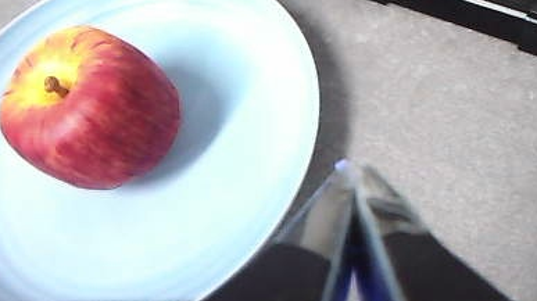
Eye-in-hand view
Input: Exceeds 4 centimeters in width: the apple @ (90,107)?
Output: yes
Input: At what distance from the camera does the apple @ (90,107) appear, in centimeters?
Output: 26 centimeters
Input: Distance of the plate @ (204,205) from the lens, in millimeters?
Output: 299 millimeters
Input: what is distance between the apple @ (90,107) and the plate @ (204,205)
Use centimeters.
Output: 7 centimeters
